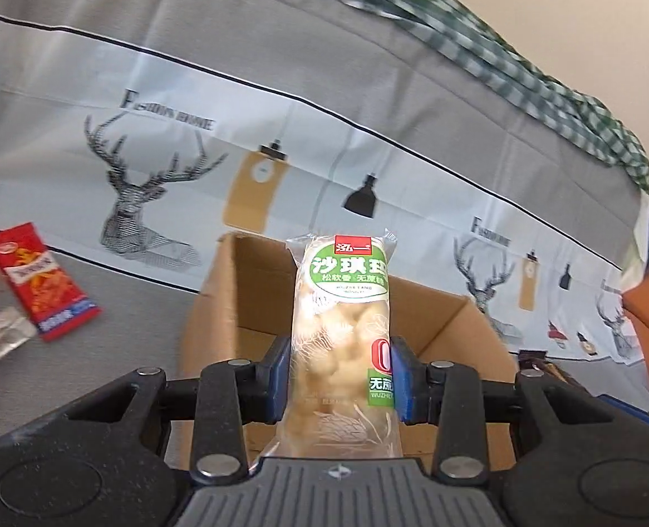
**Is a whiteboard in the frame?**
no

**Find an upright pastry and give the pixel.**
column 339, row 335

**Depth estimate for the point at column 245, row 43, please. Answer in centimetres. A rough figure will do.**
Somewhere near 47 cm.

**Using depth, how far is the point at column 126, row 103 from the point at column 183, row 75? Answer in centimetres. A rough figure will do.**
Around 8 cm, point to point.

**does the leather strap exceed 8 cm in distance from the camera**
I don't see any leather strap in this image.

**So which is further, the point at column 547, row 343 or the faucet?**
No faucet in view, so I can't say.

